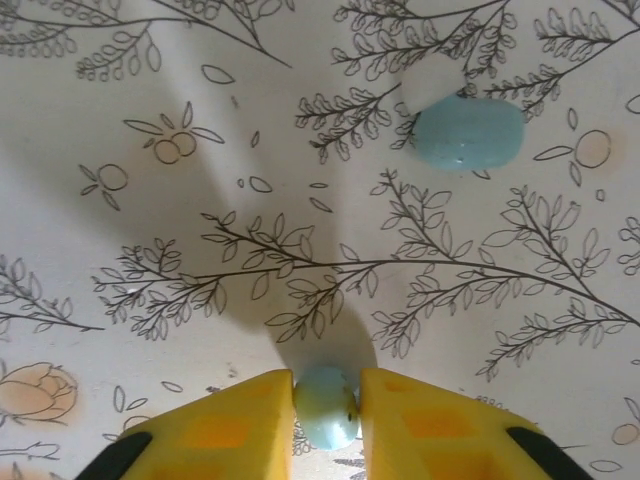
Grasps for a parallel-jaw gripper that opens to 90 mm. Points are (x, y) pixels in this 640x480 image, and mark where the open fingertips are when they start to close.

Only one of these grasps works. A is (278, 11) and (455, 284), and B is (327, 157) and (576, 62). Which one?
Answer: B

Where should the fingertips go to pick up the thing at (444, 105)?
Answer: [[309, 88], [581, 150]]

